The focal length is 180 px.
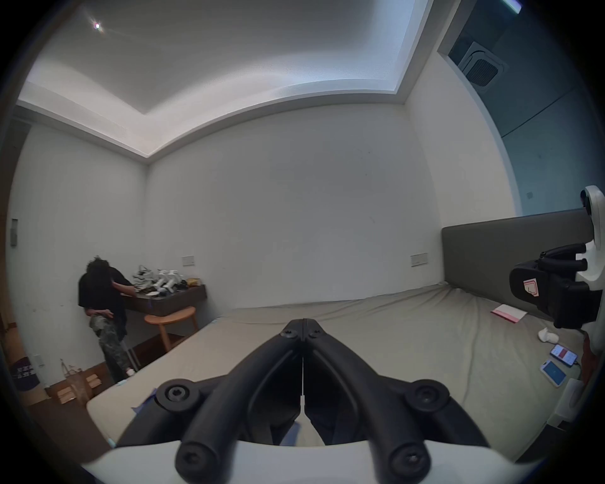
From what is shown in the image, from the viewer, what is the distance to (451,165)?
1.002 m

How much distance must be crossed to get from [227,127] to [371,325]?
2173 mm

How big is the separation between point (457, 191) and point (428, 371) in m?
1.281

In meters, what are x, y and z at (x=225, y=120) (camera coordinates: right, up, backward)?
(-0.778, 1.238, -1.425)

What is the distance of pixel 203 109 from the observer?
1.457 meters

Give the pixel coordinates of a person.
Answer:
[101, 305]

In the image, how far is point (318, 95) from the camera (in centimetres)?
129.5

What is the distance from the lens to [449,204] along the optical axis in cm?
114.1

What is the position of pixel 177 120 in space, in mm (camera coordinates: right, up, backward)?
(-1525, 1486, -1489)

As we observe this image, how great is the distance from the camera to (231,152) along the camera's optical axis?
5.038 feet

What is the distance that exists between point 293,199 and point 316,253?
1.596ft

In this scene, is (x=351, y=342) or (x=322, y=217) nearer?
(x=351, y=342)

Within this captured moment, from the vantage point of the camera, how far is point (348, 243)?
1408mm

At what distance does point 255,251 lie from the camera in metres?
1.498

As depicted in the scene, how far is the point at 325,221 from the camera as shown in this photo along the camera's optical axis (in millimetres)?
1430

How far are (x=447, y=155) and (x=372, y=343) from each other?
1470 mm

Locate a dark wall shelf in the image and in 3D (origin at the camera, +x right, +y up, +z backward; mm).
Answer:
(167,301), at (-1038, -448, -1069)

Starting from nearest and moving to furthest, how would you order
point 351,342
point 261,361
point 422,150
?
point 261,361 → point 351,342 → point 422,150

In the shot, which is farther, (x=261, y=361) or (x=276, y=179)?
(x=276, y=179)
